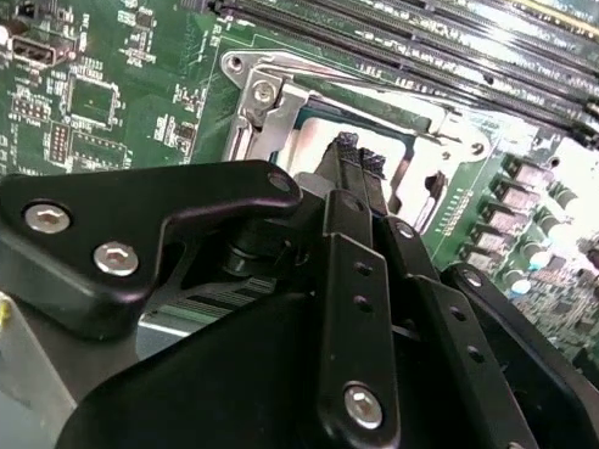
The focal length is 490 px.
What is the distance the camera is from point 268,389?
69 mm

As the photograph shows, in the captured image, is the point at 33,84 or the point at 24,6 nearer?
the point at 24,6

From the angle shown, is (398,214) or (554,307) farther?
(554,307)

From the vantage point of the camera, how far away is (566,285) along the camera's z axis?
212mm

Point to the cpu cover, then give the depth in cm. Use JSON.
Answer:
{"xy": [255, 110], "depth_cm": 17.0}

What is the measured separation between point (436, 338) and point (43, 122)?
16.1 centimetres

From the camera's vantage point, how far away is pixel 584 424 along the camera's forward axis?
8.4cm

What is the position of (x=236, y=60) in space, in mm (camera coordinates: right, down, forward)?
(-22, -57, 165)

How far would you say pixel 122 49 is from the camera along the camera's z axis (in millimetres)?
163

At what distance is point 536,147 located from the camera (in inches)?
7.04

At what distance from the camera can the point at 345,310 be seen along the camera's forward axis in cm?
7.9

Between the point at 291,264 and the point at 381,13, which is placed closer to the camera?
the point at 291,264

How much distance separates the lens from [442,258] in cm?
20.5

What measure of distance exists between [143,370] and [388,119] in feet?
0.43

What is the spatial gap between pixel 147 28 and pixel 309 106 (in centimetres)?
6.0

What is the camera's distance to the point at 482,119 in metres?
0.17

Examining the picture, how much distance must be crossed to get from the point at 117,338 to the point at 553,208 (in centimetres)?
17.7

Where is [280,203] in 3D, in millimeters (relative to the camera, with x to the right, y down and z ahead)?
(-4, -5, 106)
